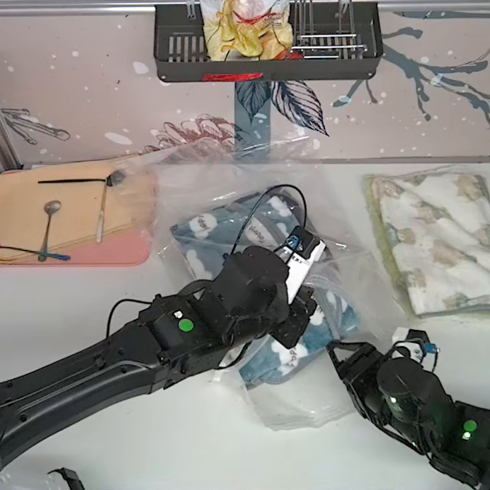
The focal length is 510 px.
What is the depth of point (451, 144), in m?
1.25
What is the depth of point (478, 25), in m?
1.04
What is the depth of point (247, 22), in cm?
85.4
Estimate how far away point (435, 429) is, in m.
0.62
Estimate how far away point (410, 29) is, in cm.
105.1
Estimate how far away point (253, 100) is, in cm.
116.8
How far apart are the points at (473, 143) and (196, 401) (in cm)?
89.5
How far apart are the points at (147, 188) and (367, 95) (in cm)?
54.3
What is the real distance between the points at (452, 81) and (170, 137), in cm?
65.4
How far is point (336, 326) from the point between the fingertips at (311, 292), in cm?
16.1
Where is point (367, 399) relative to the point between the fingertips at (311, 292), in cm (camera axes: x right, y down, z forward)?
7.7, 14.9, -1.1
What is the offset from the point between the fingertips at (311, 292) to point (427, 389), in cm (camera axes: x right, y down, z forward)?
11.7, 9.2, -13.1
